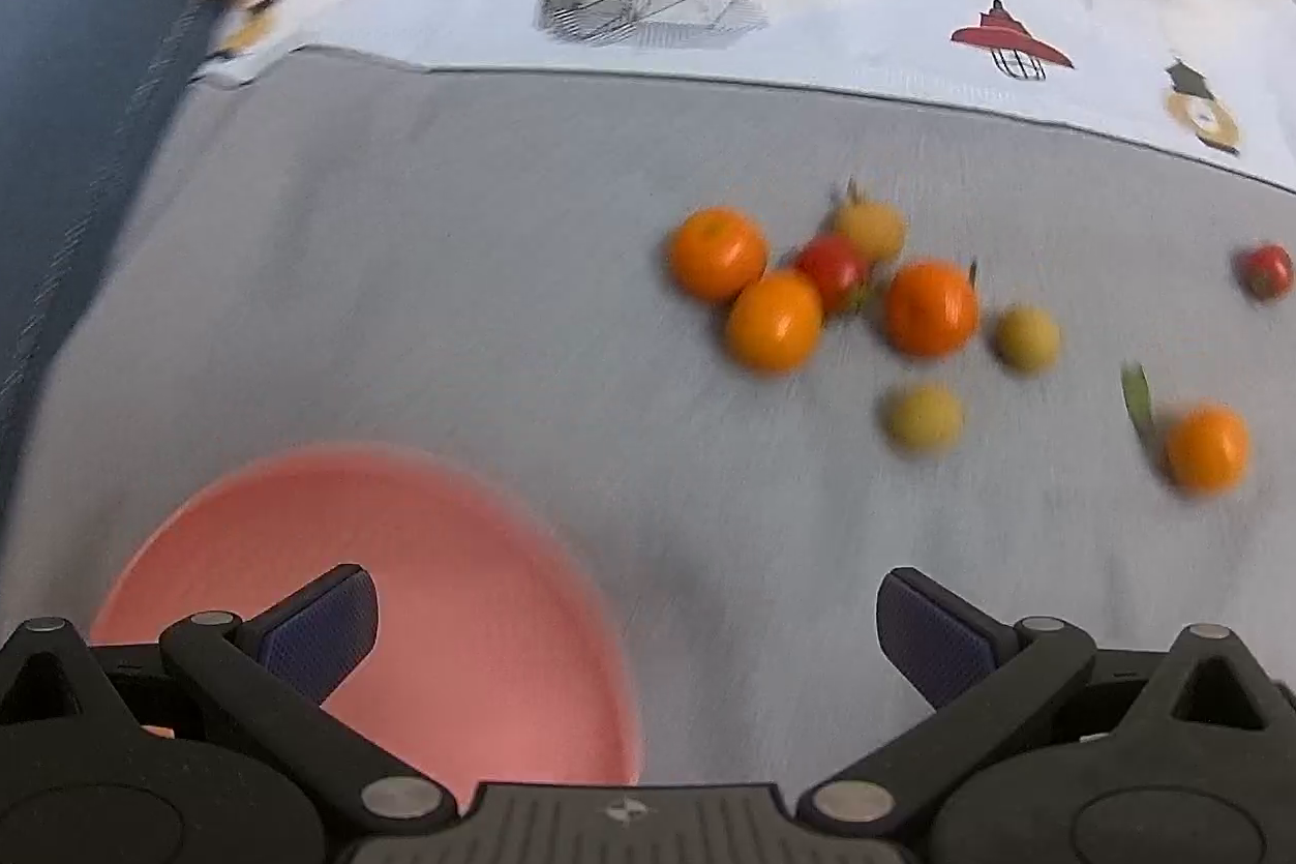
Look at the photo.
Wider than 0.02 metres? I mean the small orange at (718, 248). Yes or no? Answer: Yes
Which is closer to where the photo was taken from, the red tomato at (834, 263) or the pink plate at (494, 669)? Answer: Between the pink plate at (494, 669) and the red tomato at (834, 263), the nearer to the camera turns out to be the pink plate.
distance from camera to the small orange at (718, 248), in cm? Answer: The camera is separated from the small orange at (718, 248) by 30.2 centimetres.
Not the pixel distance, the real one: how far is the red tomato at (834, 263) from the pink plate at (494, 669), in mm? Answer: A straight line from the red tomato at (834, 263) to the pink plate at (494, 669) would be 203 millimetres long.
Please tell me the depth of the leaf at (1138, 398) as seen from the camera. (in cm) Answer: The leaf at (1138, 398) lies at roughly 28.8 centimetres from the camera.
